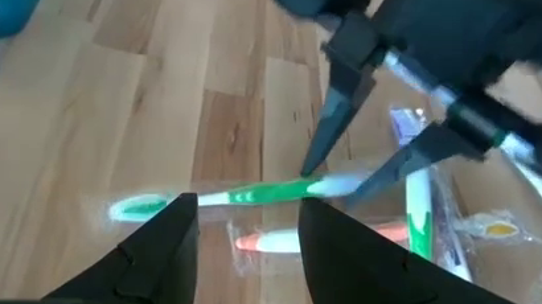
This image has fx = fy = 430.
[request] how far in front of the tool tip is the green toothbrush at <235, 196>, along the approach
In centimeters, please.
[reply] 13.4 centimeters
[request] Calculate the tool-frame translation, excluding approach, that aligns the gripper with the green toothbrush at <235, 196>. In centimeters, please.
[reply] right 0.4 centimeters, down 5.9 centimeters
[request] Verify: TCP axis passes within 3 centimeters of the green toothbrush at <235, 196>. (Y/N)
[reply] N
